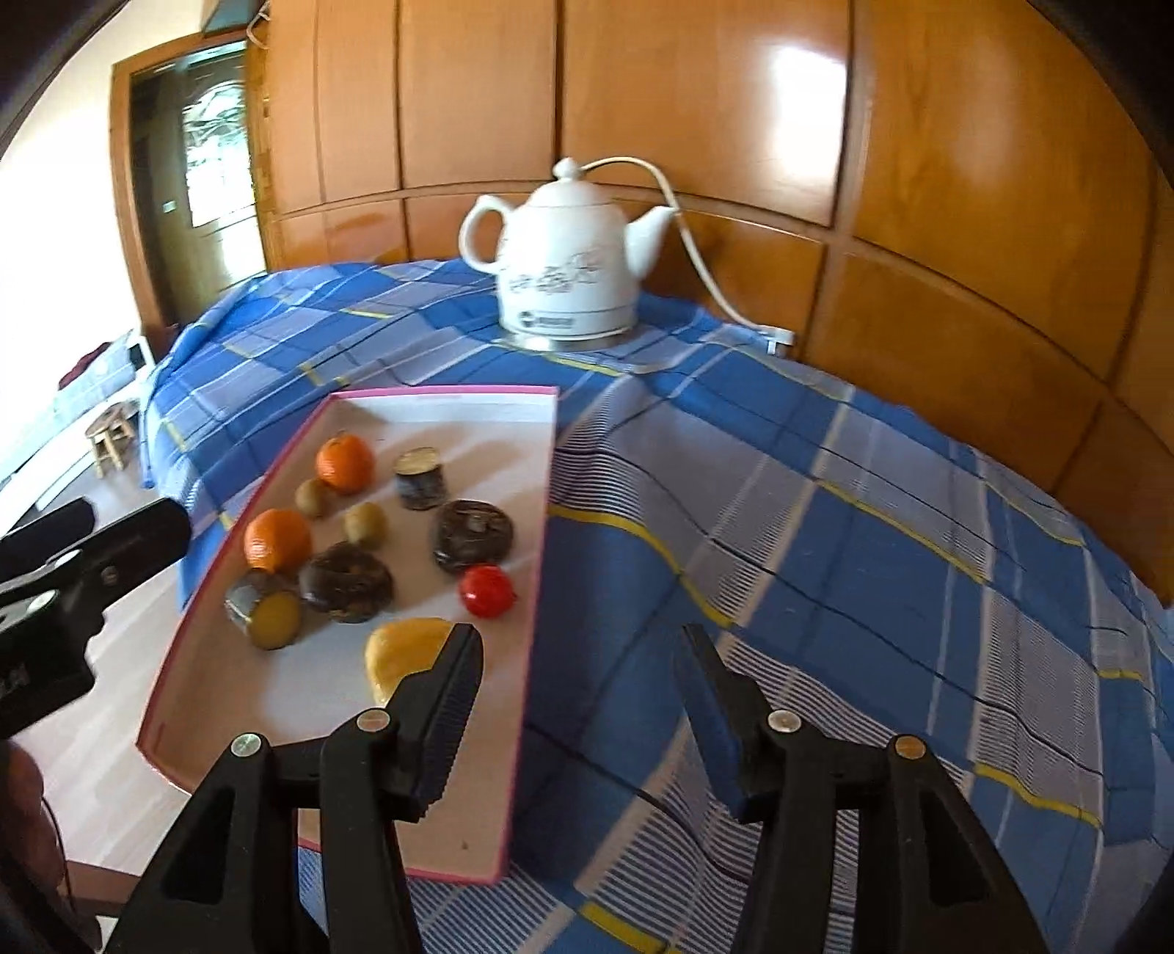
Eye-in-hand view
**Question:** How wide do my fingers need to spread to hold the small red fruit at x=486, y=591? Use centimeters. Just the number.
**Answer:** 2.4

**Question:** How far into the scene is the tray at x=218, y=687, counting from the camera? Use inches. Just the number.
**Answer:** 6.7

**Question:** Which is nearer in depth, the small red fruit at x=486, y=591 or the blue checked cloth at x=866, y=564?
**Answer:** small red fruit

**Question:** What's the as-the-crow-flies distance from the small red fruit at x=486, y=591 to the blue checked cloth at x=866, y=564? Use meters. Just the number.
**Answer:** 0.237

